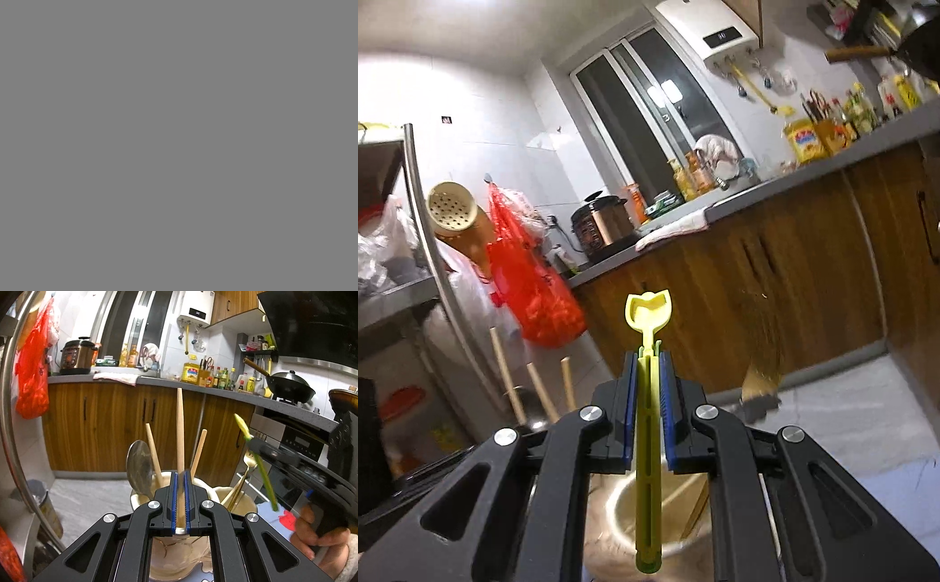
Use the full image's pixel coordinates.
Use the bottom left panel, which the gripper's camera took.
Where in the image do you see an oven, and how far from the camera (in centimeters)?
(299, 445), 41.6 centimeters

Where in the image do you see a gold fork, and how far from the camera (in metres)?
(248,456), 0.218 metres

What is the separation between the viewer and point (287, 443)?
0.467m

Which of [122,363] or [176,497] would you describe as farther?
[122,363]

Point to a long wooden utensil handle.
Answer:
(179, 426)

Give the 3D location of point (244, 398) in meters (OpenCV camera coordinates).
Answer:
(0.329, -0.193, 0.666)

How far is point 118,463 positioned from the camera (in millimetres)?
1008

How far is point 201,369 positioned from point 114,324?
44.45 inches

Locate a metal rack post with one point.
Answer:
(11, 435)

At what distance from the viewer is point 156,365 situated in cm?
124.2

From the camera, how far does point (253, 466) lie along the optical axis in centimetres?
19.8

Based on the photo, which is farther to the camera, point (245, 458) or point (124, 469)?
point (124, 469)

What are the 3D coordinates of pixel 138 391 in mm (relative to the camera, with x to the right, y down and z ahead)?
(-260, -291, 882)

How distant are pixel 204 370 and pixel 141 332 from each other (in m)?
0.853

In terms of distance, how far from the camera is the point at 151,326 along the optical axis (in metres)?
1.314

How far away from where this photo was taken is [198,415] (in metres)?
1.103

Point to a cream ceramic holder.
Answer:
(143, 500)

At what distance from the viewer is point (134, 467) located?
0.382 feet

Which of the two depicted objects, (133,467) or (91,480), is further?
(91,480)

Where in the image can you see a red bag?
(31, 378)

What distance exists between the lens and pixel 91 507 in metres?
0.742

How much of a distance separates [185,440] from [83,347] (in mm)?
1063

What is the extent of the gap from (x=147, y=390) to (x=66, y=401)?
22.10 inches
